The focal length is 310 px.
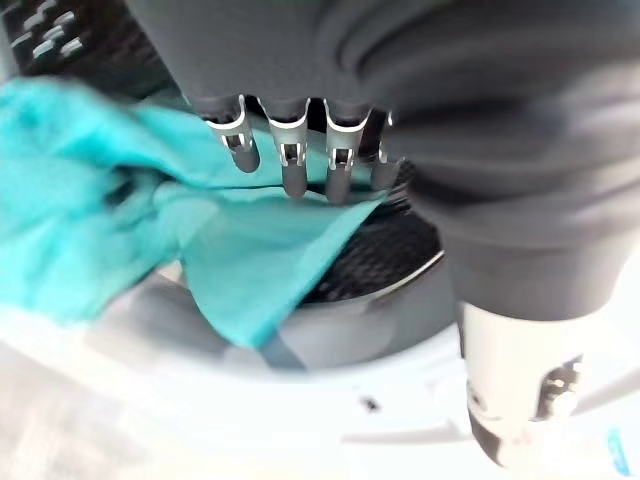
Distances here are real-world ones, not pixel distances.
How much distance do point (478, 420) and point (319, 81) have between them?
10.4 centimetres

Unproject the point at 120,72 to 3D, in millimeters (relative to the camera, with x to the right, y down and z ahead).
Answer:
(-116, -103, 175)

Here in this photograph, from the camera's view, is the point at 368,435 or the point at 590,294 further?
the point at 368,435

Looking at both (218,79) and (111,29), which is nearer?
(218,79)

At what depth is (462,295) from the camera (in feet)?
0.246

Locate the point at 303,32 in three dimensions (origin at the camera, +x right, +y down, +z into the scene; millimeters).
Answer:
(-4, -39, 55)

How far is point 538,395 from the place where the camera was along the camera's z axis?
0.078 meters

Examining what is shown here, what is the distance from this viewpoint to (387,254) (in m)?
0.187

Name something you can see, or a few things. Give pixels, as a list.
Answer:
- teal laundry [150, 220]
- door seal [330, 329]

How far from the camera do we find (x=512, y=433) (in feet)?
0.293

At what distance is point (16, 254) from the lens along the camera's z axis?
6.76 inches

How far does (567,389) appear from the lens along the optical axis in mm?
75

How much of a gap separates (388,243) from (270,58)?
13.5cm

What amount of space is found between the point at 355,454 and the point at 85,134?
0.871ft

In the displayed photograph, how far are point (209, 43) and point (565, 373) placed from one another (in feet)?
0.347

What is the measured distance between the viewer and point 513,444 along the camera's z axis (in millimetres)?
91

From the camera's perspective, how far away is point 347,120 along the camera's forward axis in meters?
0.109

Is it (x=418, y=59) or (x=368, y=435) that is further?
(x=368, y=435)
